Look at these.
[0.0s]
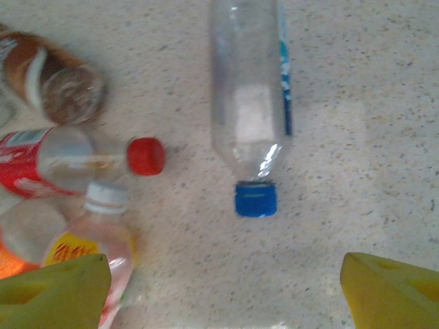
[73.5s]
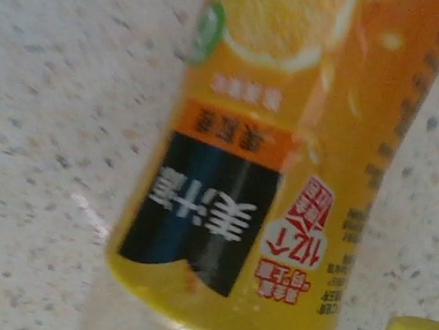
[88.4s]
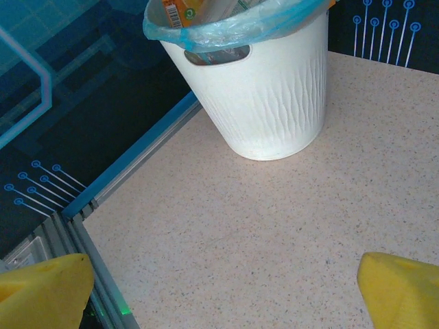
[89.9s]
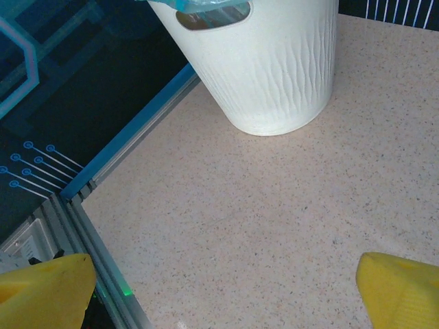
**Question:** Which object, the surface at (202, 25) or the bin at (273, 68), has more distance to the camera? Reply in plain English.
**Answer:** Of the surface at (202, 25) and the bin at (273, 68), the camera is farther from the bin at (273, 68).

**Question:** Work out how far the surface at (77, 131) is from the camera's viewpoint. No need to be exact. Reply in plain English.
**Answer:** From the viewpoint of this photo, the surface at (77, 131) is 0.63m away.

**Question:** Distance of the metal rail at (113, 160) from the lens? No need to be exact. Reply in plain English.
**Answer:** The z-distance from the camera to the metal rail at (113, 160) is 0.66m.

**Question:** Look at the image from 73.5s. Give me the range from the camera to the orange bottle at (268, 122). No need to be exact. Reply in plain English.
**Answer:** From the lens, the orange bottle at (268, 122) is about 0.09m away.

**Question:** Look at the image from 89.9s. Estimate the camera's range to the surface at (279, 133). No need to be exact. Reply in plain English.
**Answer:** In camera coordinates, the surface at (279, 133) has a depth of 0.49m.

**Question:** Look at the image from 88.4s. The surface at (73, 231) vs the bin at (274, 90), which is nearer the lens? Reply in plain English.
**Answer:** The nearer to the camera, of the surface at (73, 231) and the bin at (274, 90), is the bin at (274, 90).

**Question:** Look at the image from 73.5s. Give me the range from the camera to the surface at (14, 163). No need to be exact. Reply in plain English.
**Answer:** The scene depth at the surface at (14, 163) is 0.16m.

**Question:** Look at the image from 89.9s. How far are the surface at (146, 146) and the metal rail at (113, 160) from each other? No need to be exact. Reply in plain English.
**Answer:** The metal rail at (113, 160) lies at a distance from the surface at (146, 146) of about 0.10m.

